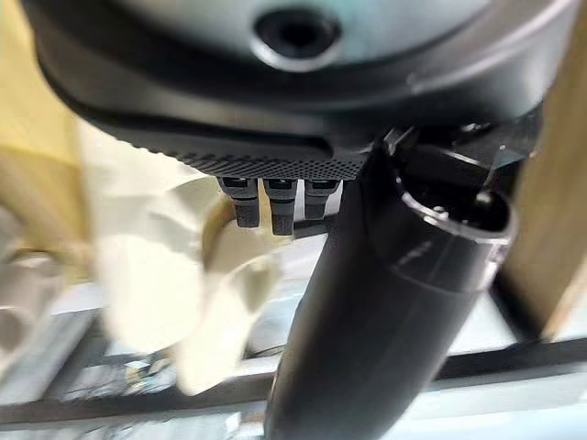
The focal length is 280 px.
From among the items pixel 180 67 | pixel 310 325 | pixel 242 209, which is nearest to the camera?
pixel 180 67

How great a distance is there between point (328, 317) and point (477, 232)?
1.32 inches

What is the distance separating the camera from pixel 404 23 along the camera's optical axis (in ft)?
0.143

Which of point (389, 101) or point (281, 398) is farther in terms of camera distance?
point (281, 398)

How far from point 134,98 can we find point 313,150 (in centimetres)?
3.6

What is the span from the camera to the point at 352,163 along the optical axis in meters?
0.071

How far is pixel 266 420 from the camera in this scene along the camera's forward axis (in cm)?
9.2

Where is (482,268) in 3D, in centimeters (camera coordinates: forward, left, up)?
(5.2, -3.2, -0.6)

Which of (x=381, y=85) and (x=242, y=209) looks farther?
(x=242, y=209)

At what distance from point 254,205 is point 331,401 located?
4.25 inches

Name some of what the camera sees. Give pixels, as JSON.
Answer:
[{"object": "slanted slipper", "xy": [174, 267]}]

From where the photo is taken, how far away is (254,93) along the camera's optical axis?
5.0 centimetres

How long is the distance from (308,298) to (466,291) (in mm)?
34

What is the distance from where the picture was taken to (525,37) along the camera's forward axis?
43 mm

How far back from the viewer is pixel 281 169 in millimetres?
76

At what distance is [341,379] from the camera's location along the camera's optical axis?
0.062m

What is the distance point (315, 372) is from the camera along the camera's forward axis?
0.066m

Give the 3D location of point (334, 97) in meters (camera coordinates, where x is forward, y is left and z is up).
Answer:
(0.049, -0.005, 0.024)
